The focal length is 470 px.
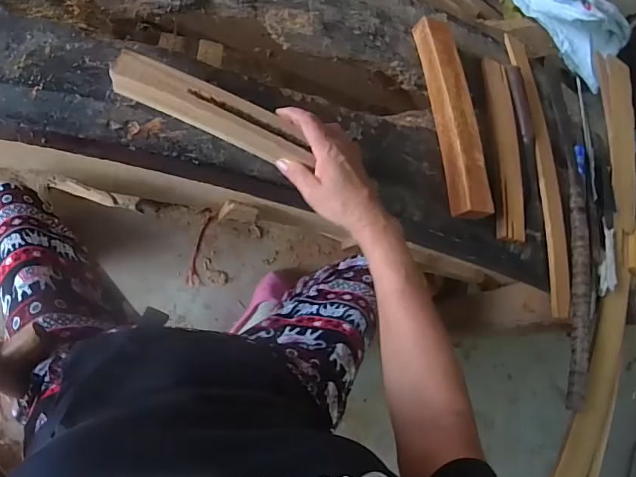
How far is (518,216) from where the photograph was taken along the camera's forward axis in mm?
626

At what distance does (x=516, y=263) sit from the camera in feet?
2.111

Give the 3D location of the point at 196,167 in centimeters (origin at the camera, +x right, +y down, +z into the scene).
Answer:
(-13.1, -7.9, 50.2)

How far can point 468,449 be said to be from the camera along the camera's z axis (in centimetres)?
34.7

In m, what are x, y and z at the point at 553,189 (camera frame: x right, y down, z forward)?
(0.387, -0.083, 0.684)

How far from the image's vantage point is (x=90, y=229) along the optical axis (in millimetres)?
1079

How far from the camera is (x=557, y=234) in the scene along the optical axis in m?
0.670

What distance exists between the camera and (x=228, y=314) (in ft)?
3.756

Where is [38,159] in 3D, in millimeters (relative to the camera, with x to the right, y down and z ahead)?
(-433, -136, 641)

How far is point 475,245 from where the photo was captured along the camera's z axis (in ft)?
2.047

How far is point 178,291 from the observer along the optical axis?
110.7 centimetres

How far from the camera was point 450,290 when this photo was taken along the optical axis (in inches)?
48.87

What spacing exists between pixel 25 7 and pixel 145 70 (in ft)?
0.760

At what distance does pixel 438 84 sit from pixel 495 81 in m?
0.147
